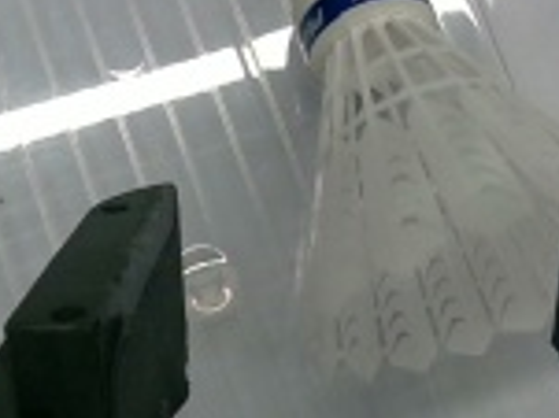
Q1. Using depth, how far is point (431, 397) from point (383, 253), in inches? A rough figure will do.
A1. 2in.

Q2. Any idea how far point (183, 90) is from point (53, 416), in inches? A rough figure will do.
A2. 4in.

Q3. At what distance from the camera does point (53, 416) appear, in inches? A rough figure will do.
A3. 3in.

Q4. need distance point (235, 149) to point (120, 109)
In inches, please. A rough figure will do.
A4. 1in.

